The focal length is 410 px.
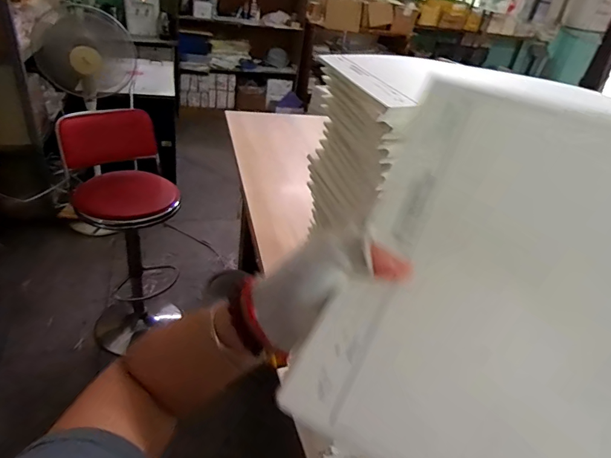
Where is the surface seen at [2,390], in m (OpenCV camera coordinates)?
(-1.092, 0.580, 1.446)

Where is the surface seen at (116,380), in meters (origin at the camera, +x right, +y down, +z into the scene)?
(-0.167, 0.134, 0.358)

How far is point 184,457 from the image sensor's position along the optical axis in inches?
54.20

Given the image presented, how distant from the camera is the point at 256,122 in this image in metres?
2.048

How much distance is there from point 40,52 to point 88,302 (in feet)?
4.769

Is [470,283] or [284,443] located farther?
[284,443]

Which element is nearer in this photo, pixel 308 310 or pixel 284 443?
pixel 308 310

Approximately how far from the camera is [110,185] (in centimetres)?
152.9

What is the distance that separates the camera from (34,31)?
84.64 inches

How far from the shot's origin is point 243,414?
4.515 feet

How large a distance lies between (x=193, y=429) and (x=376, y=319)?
137.6cm

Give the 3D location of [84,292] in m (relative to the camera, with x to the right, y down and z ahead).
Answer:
(-1.037, 0.296, 1.898)

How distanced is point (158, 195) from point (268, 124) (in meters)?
0.762

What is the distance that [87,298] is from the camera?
1881 mm

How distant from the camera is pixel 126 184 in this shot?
154.7 cm

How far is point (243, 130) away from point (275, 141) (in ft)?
0.556

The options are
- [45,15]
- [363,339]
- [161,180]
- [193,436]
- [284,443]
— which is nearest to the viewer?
[363,339]

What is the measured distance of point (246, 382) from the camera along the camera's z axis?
141.0 cm

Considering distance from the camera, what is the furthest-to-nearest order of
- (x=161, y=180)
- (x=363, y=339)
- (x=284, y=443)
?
(x=161, y=180)
(x=284, y=443)
(x=363, y=339)

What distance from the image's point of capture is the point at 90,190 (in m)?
1.497

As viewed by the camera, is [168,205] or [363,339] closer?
[363,339]

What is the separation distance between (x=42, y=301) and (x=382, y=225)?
6.590 ft

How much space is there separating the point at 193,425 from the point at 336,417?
53.16 inches
